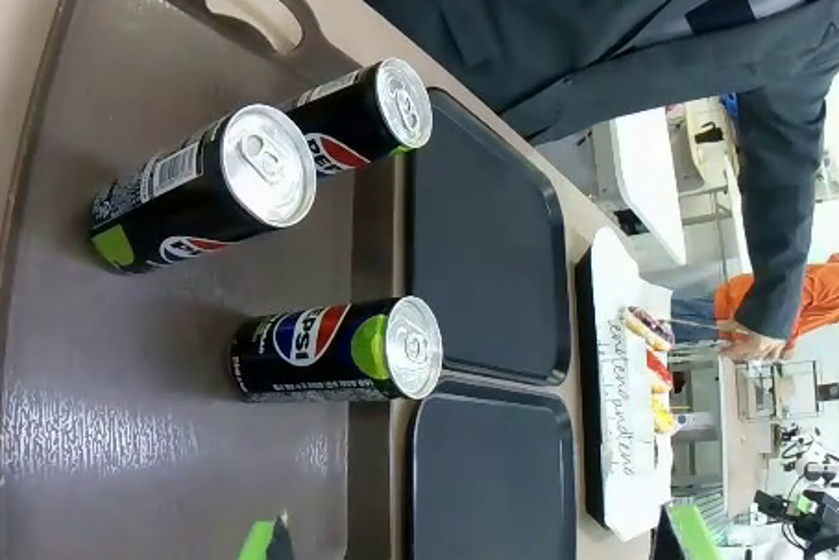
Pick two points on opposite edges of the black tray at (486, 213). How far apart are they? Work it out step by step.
Actual size ≈ 26.4 cm
Opposite edges: (485, 126), (492, 376)
Apparent size = sqrt((492 - 485)^2 + (376 - 126)^2) = 250 px
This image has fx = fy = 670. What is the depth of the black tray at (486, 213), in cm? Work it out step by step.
Depth = focal length * actual size / apparent size = 670 * 26.4 / 250 = 70.8 cm
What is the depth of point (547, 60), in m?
0.706
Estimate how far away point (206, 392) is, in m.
0.362
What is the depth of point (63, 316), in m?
0.291
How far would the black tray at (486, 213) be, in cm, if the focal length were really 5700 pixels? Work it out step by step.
Depth = focal length * actual size / apparent size = 5700 * 26.4 / 250 = 601.9 cm
